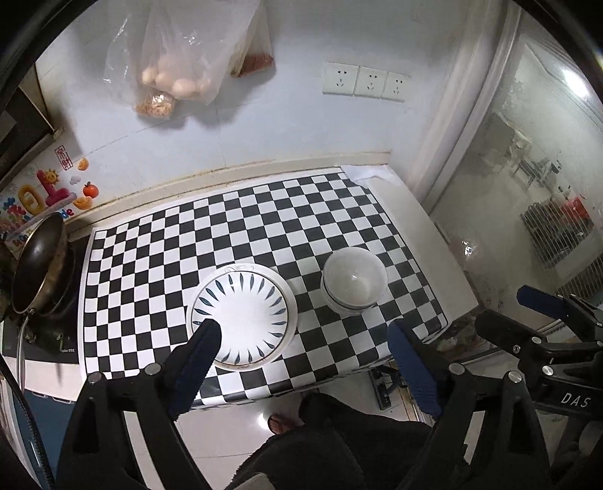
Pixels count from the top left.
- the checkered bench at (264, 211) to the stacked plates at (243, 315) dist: 26.7 centimetres.
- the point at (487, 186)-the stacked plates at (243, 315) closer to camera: The stacked plates at (243, 315).
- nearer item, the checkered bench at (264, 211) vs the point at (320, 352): The point at (320, 352).
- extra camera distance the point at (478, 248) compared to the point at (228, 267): 13.2 centimetres.
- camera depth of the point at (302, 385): 36.2 centimetres.
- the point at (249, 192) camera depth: 58.7 centimetres.
